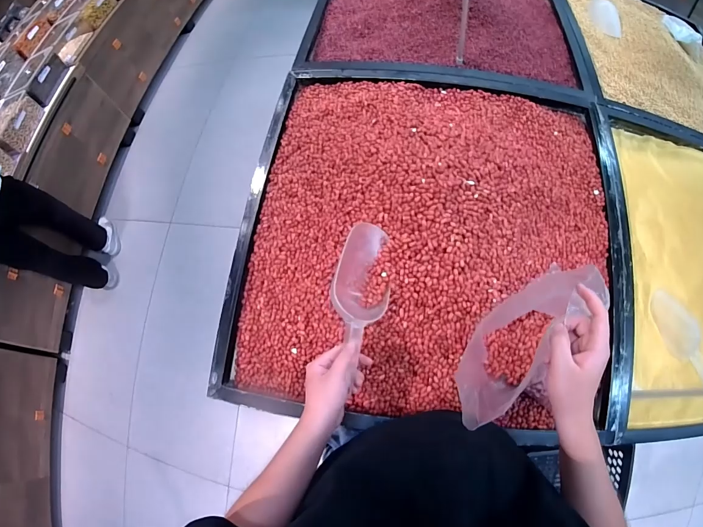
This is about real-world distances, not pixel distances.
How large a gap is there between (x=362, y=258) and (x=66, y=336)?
5.938 ft

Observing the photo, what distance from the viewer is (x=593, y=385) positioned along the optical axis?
0.35m

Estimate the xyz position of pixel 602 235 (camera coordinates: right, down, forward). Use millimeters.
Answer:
(519, -61, 650)

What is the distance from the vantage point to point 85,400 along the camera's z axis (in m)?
1.47

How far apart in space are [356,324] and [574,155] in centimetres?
61.5

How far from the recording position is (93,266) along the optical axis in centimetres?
156.9

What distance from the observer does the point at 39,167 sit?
1.23 meters

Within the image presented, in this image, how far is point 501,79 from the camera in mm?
775

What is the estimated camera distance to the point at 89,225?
1602 mm

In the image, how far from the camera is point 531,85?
2.519ft

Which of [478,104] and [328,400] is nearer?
[328,400]

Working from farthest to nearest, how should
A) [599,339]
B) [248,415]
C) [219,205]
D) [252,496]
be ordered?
[219,205] > [248,415] > [252,496] > [599,339]

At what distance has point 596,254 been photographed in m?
0.65

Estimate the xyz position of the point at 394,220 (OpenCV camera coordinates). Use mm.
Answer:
(75, -75, 653)

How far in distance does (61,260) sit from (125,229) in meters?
0.42

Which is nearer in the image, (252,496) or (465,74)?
(252,496)

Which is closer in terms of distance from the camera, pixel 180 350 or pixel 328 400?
pixel 328 400

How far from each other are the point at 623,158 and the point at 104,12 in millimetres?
2417

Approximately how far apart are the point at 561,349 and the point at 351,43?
0.91 m

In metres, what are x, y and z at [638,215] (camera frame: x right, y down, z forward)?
(0.651, -0.114, 0.664)

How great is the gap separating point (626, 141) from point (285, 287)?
35.61 inches

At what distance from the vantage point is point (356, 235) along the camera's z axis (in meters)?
0.68

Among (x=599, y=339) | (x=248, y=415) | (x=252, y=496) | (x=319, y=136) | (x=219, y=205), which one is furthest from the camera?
(x=219, y=205)
